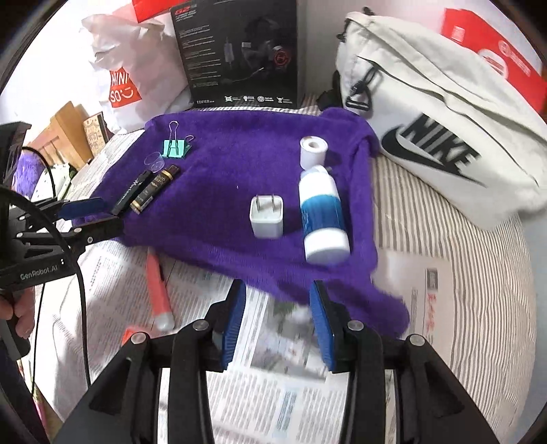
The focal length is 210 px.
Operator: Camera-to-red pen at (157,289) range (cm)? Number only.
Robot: 16.3
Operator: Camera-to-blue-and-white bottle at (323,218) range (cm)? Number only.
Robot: 16.0
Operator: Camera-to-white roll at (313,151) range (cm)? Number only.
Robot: 20.7
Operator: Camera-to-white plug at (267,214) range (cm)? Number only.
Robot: 17.1
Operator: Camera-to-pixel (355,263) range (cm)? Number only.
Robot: 14.2
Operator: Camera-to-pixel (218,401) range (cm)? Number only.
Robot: 12.2
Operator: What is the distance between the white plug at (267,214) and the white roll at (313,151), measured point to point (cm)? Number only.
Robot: 9.2
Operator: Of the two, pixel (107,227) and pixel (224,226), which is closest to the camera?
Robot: pixel (107,227)
